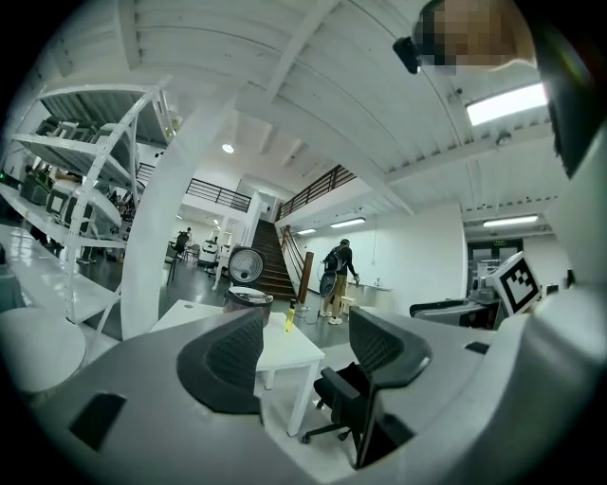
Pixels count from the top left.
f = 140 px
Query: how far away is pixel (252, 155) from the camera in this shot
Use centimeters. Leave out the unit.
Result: 572.0
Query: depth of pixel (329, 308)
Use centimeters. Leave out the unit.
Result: 274.4
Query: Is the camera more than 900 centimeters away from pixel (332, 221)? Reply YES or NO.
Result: NO
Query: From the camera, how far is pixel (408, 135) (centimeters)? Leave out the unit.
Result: 128.1
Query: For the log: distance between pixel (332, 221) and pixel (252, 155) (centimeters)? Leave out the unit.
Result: 477.3
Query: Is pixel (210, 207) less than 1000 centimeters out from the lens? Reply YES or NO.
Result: YES
